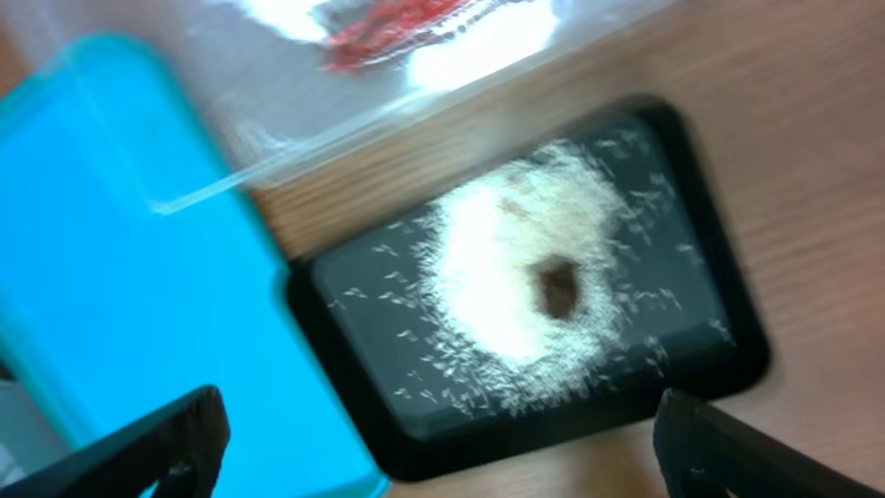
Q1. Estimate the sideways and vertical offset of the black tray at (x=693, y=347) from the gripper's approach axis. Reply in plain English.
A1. You'd move 16.9 cm right and 11.4 cm down.

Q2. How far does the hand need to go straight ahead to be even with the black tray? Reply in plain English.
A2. Approx. 17.3 cm.

